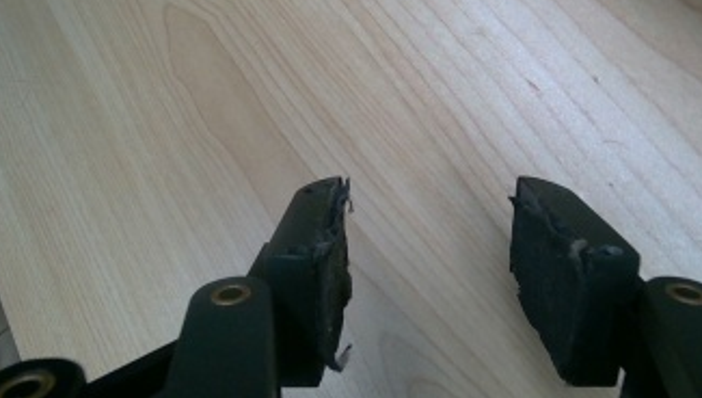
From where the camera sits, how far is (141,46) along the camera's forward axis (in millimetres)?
201

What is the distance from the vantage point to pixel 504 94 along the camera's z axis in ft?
0.453

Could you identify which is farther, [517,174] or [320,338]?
[517,174]

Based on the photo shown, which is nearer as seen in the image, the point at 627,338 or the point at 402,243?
the point at 627,338

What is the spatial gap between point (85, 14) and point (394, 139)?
6.39 inches

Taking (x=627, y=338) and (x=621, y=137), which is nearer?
(x=627, y=338)

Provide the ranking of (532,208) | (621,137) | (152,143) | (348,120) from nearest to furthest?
(532,208), (621,137), (348,120), (152,143)

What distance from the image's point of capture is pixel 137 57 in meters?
0.201

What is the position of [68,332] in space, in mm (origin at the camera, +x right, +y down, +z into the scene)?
(-107, 50, 188)

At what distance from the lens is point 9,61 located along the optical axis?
0.762 feet

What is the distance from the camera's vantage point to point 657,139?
120 mm

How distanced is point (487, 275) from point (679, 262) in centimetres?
4.9

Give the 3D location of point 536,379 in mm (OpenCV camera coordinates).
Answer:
(49, 48, 121)

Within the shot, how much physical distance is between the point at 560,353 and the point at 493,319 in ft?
0.169

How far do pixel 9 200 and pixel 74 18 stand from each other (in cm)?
8.5

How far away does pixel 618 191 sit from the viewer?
0.398ft

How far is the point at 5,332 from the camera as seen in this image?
22.6 cm

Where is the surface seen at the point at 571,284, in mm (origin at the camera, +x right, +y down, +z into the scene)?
(35, 14, 72)

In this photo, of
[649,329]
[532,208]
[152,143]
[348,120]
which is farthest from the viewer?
[152,143]

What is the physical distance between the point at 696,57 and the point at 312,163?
11.8 cm

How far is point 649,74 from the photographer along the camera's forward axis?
0.123 meters

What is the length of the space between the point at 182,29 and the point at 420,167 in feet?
0.387

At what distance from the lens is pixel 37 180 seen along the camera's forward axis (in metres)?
0.210
